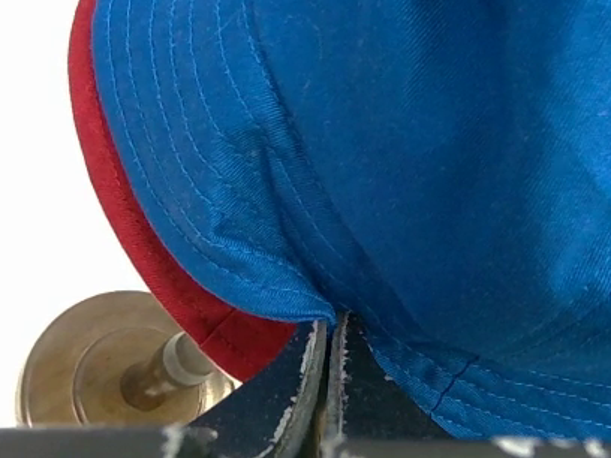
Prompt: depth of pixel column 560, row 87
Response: About 9 cm

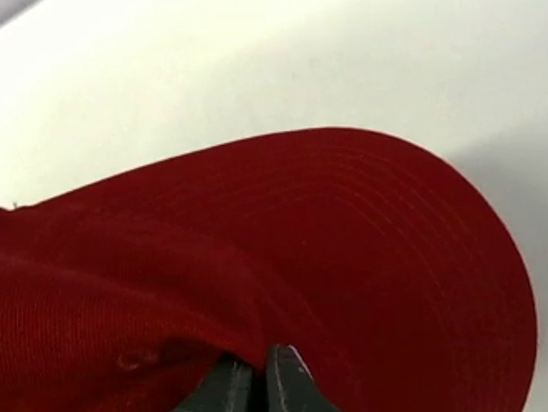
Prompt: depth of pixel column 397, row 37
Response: About 35 cm

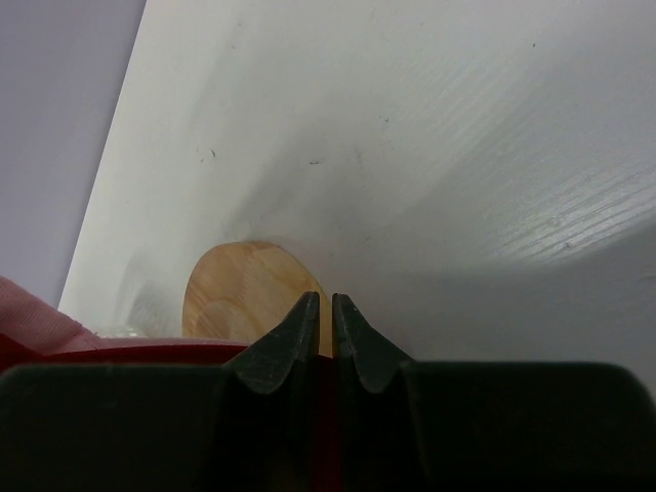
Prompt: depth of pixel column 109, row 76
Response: About 39 cm

